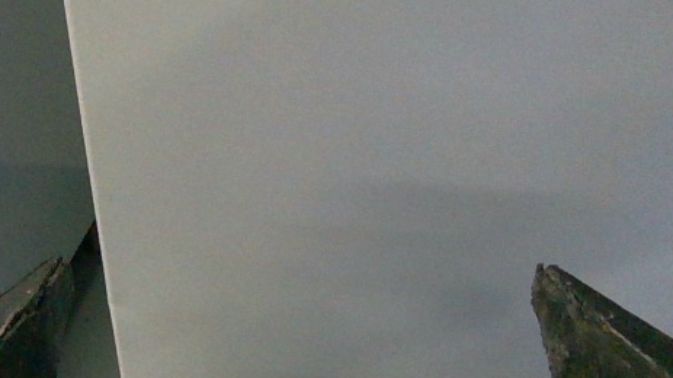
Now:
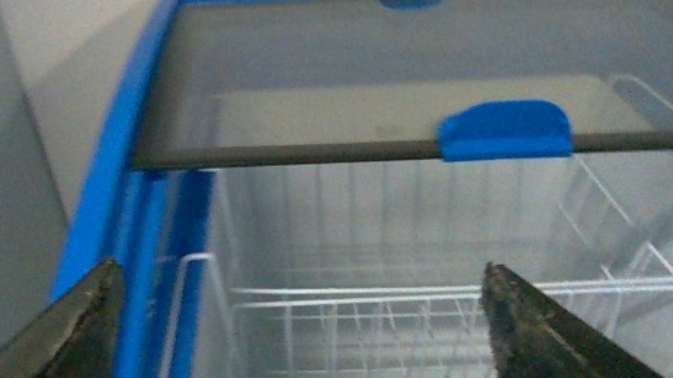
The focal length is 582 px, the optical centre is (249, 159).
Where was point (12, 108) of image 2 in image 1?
hidden
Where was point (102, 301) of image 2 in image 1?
on the gripper
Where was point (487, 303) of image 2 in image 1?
on the gripper
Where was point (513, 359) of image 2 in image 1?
on the gripper
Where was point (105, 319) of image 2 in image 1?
on the gripper
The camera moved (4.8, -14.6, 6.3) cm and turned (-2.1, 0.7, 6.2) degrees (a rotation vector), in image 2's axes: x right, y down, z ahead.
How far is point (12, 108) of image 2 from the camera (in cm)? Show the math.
Same point in image 1: hidden, so can't triangulate
Depth by eye ≈ 75.0 cm
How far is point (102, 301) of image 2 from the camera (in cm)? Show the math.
Same point in image 1: it moves with the camera, so can't triangulate
Depth by eye ≈ 8.7 cm
